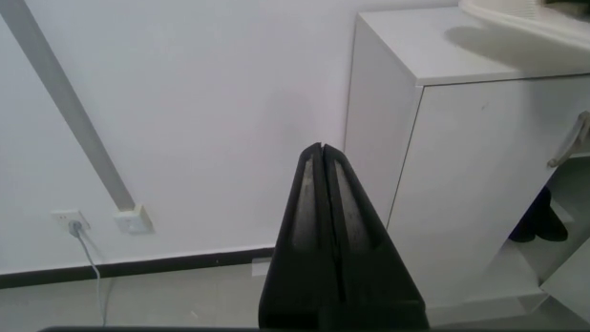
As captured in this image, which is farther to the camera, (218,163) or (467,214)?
(218,163)

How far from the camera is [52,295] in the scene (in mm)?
1000

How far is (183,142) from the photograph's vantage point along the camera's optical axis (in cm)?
73.0

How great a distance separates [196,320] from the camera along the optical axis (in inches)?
35.92

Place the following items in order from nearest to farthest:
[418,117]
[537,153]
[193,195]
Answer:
1. [418,117]
2. [537,153]
3. [193,195]

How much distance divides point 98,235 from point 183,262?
0.854ft

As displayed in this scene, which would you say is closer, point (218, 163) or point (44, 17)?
point (44, 17)

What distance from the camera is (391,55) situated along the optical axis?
42.9 cm

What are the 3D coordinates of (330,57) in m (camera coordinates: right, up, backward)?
(0.072, 0.219, -0.635)

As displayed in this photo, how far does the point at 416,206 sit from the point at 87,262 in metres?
1.008

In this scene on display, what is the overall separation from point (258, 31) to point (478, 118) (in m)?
0.407

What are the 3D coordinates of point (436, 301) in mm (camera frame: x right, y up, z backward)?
(358, -343, -785)

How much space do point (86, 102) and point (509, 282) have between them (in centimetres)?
114.0

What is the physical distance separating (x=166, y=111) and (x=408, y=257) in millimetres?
579

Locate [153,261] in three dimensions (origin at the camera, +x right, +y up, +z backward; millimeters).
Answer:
(-452, -306, -1000)

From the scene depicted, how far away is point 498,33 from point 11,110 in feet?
2.910

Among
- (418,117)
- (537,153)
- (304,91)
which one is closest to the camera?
(418,117)

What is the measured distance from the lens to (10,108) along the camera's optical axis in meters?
0.636

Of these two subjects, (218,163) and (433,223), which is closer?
(433,223)

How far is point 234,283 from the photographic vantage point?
100.8 centimetres

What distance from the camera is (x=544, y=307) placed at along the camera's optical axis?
94.0cm

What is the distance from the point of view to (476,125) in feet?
1.325

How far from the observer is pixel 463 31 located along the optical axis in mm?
451
